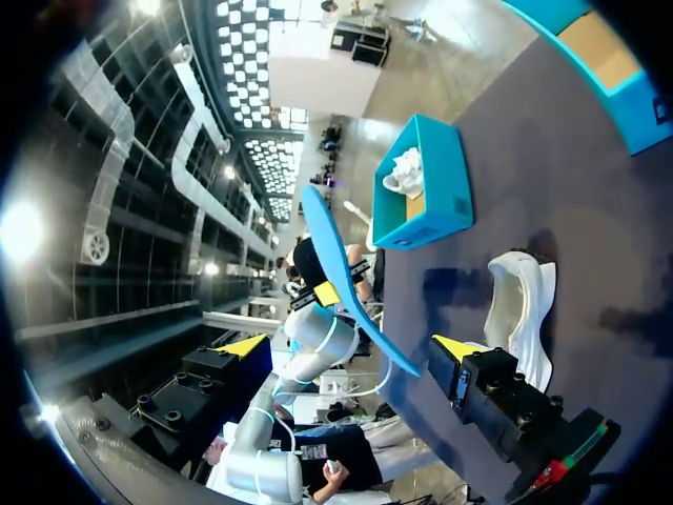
Which of the two, the spot at pixel (201,226) or the spot at pixel (411,295), is further from the camera?
The spot at pixel (201,226) is farther.
depth from camera for the spot at pixel (459,243)
Roughly 52 cm from the viewpoint.
Tell me if the spot at pixel (380,281) is nearer to the camera than 300 cm. (yes/no)
yes
Estimate the distance from the camera to the spot at pixel (497,101).
33 cm.
Relative to the camera, is the spot at pixel (175,188) nearer than the spot at pixel (216,277)? (yes/no)
yes
